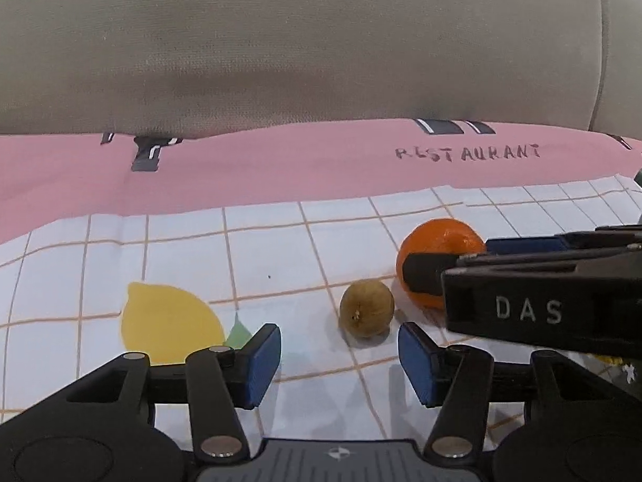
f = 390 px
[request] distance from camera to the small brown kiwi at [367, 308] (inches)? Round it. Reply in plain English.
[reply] The small brown kiwi at [367, 308] sits 7 inches from the camera.
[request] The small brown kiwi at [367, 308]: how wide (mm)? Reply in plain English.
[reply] Edge to edge, the small brown kiwi at [367, 308] spans 26 millimeters.
